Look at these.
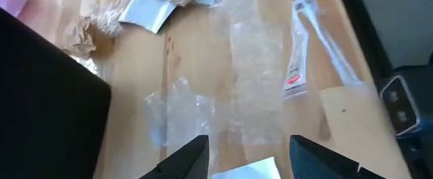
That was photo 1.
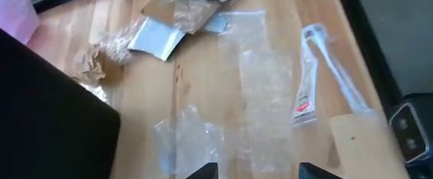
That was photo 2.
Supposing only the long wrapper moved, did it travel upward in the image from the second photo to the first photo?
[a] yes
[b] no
[a] yes
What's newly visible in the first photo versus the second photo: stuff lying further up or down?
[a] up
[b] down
[b] down
